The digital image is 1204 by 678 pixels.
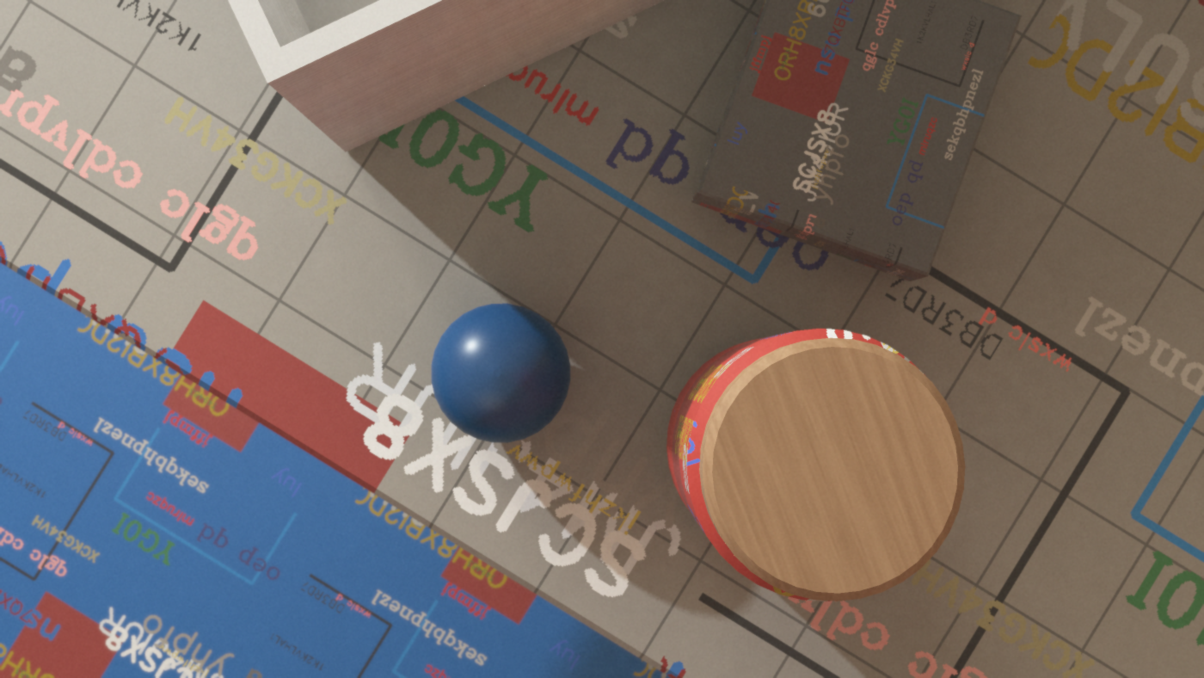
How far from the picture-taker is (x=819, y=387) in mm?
369

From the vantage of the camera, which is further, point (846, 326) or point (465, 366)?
point (846, 326)

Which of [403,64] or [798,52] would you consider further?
[798,52]

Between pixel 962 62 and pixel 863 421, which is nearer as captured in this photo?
pixel 863 421

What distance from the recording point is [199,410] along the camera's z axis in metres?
1.130

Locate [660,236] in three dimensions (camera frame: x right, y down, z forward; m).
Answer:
(0.018, -0.031, 0.504)

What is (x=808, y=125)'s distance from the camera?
18.74 inches

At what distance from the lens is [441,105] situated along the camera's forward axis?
503 millimetres

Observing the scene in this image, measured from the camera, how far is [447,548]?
112.8cm

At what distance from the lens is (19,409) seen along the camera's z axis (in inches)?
44.45

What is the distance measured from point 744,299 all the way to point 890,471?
0.143 m

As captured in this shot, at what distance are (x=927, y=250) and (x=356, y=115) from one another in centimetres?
16.3

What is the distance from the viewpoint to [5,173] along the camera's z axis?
0.504m

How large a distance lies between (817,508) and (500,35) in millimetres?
160

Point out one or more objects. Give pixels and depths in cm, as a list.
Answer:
- ball (500, 372): 46.3 cm

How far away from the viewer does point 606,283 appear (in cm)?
50.4

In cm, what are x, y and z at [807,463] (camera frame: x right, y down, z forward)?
(4.5, 2.7, 36.9)

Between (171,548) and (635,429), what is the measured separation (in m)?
0.700
